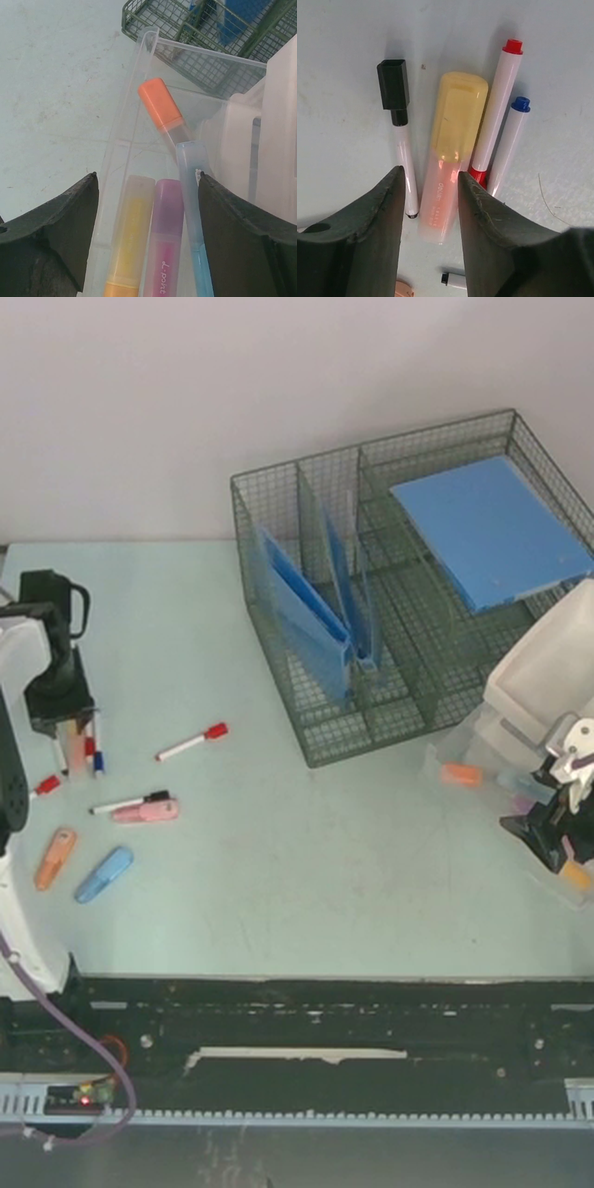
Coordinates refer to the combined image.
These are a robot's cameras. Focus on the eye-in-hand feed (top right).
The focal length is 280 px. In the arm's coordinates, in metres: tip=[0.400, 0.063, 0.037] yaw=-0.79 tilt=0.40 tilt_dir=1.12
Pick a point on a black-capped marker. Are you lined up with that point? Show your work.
Black-capped marker: pixel (401, 142)
Where the gripper would land: (432, 163)
Error right in the picture: about -0.019 m
Error up in the picture: about 0.009 m
Picture right, in the arm's axes = (cos(yaw), sin(yaw)) = (cos(-0.79), sin(-0.79)) = (0.704, -0.710)
Picture up, in the arm's axes = (-sin(yaw), cos(yaw)) = (0.710, 0.704)
Move = error right * picture right + error up * picture up = -0.019 * (0.704, -0.710) + 0.009 * (0.710, 0.704) = (-0.007, 0.020) m
Target = tip + move = (0.400, 0.063) + (-0.007, 0.020) = (0.393, 0.083) m
Distance to move = sqrt((-0.007)^2 + 0.020^2) = 0.021 m
Lined up (within 0.02 m)? 0.021 >= 0.02, so no
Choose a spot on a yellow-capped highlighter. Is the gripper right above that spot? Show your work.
Yellow-capped highlighter: pixel (457, 125)
Where the gripper would land: (432, 163)
Error right in the picture: about 0.013 m
Error up in the picture: about 0.026 m
Picture right, in the arm's axes = (cos(yaw), sin(yaw)) = (cos(-0.79), sin(-0.79)) = (0.704, -0.710)
Picture up, in the arm's axes = (-sin(yaw), cos(yaw)) = (0.710, 0.704)
Move = error right * picture right + error up * picture up = 0.013 * (0.704, -0.710) + 0.026 * (0.710, 0.704) = (0.028, 0.009) m
Target = tip + move = (0.400, 0.063) + (0.028, 0.009) = (0.428, 0.072) m
Distance to move = sqrt(0.028^2 + 0.009^2) = 0.029 m
Lined up (within 0.02 m)? 0.029 >= 0.02, so no
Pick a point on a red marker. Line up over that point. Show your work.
Red marker: pixel (497, 105)
Where the gripper would land: (432, 163)
Error right in the picture: about 0.032 m
Error up in the picture: about 0.036 m
Picture right, in the arm's axes = (cos(yaw), sin(yaw)) = (cos(-0.79), sin(-0.79)) = (0.704, -0.710)
Picture up, in the arm's axes = (-sin(yaw), cos(yaw)) = (0.710, 0.704)
Move = error right * picture right + error up * picture up = 0.032 * (0.704, -0.710) + 0.036 * (0.710, 0.704) = (0.048, 0.003) m
Target = tip + move = (0.400, 0.063) + (0.048, 0.003) = (0.448, 0.066) m
Distance to move = sqrt(0.048^2 + 0.003^2) = 0.048 m
Lined up before moving (within 0.02 m)? 0.048 >= 0.02, so no
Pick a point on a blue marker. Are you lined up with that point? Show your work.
Blue marker: pixel (510, 142)
Where the gripper would land: (432, 163)
Error right in the picture: about 0.042 m
Error up in the picture: about 0.015 m
Picture right, in the arm's axes = (cos(yaw), sin(yaw)) = (cos(-0.79), sin(-0.79)) = (0.704, -0.710)
Picture up, in the arm's axes = (-sin(yaw), cos(yaw)) = (0.710, 0.704)
Move = error right * picture right + error up * picture up = 0.042 * (0.704, -0.710) + 0.015 * (0.710, 0.704) = (0.040, -0.019) m
Target = tip + move = (0.400, 0.063) + (0.040, -0.019) = (0.440, 0.044) m
Distance to move = sqrt(0.040^2 + (-0.019)^2) = 0.044 m
Lined up (within 0.02 m)? 0.044 >= 0.02, so no
